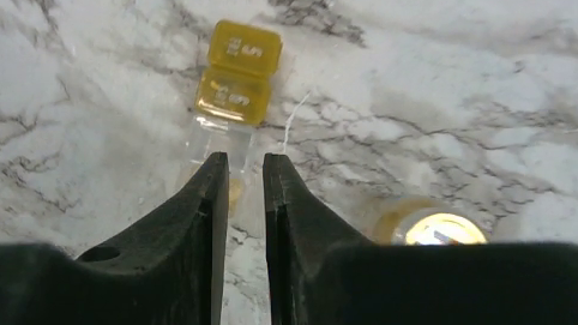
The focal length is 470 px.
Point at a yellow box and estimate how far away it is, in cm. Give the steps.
Location: (240, 48)
Endpoints: (212, 41), (278, 57)
Span in pixels = √((278 − 212)² + (57 − 41)²) = 68 px
Real span ≈ 4.0 cm
Distance = focal length × real span ÷ span in pixels = 470 × 4.0 ÷ 68 = 27.6 cm
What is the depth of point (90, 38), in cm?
30.3
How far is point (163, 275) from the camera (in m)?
0.057
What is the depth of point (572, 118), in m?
0.305
